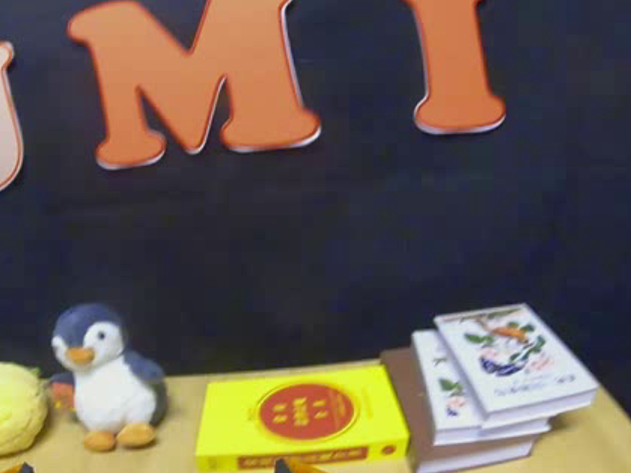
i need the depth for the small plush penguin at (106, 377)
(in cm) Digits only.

57.6

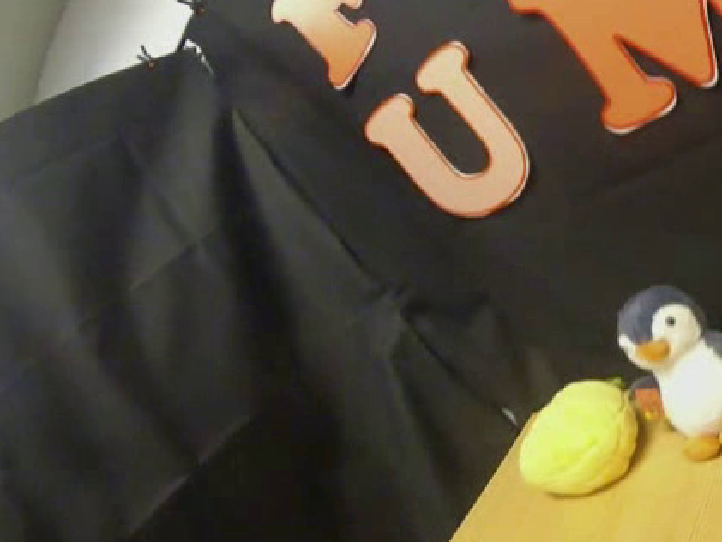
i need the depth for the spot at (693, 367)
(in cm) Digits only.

52.4

